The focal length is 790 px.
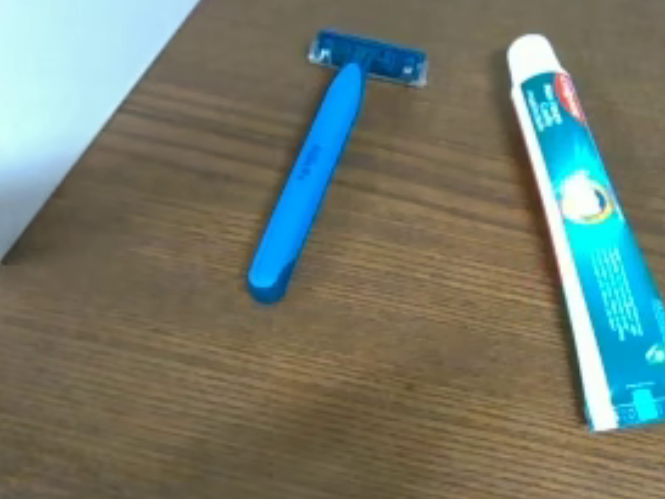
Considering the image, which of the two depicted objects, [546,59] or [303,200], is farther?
[546,59]

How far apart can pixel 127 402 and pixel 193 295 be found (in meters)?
0.038

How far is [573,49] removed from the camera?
308 millimetres

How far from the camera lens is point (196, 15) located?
0.323 metres

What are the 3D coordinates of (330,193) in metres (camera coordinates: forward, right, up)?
(0.264, 0.000, 0.018)

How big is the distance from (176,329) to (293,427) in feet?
0.154

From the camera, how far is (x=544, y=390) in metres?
0.216

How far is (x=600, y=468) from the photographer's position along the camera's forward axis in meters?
0.201

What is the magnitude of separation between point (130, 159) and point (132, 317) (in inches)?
2.52

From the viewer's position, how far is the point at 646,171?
26.7 centimetres

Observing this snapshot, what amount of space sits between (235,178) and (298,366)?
0.075 metres

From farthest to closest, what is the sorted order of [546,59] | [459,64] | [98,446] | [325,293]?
[459,64]
[546,59]
[325,293]
[98,446]

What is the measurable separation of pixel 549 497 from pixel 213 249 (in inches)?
4.90

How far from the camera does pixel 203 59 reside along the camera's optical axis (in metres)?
0.307

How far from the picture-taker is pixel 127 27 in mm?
280

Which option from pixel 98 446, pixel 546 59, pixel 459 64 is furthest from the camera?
pixel 459 64

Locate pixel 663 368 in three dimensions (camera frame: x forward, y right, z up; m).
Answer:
(0.207, 0.091, -0.033)

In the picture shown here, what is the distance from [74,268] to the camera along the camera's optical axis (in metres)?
0.248

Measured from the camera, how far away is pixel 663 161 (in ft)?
0.883

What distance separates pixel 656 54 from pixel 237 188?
6.83 inches

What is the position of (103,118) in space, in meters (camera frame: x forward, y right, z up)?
(0.283, -0.077, 0.044)

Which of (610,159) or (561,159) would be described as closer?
(561,159)

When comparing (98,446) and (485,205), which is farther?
(485,205)
